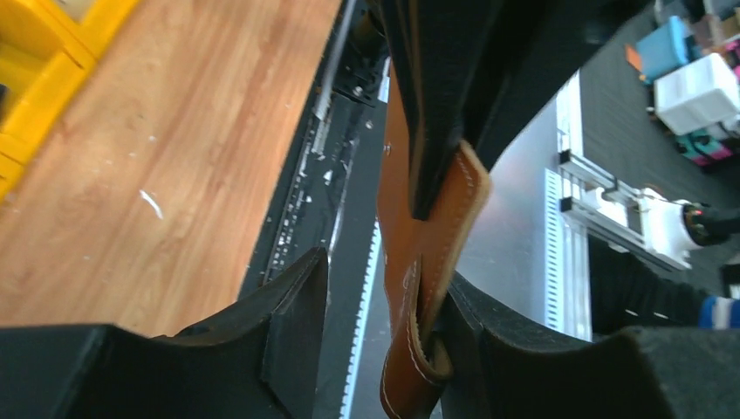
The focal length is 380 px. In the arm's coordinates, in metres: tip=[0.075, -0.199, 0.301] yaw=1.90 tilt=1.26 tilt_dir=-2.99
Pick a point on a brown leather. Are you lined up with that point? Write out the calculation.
Brown leather: pixel (422, 243)
Going straight down, the gripper lands at: (374, 260)
Error right in the image ≈ -0.003 m
Error up in the image ≈ -0.002 m
Image right, in the arm's axes = (cos(yaw), sin(yaw)) = (cos(1.90), sin(1.90)) = (-0.323, 0.946)
Image up, in the arm's axes = (-sin(yaw), cos(yaw)) = (-0.946, -0.323)
Move = error right * image right + error up * image up = -0.003 * (-0.323, 0.946) + (-0.002) * (-0.946, -0.323) = (0.003, -0.002) m
Target = tip + move = (0.075, -0.199) + (0.003, -0.002) = (0.078, -0.201) m
Length of the move = sqrt(0.003^2 + (-0.002)^2) = 0.004 m
Lined up (within 0.02 m)? 0.004 < 0.02, so yes
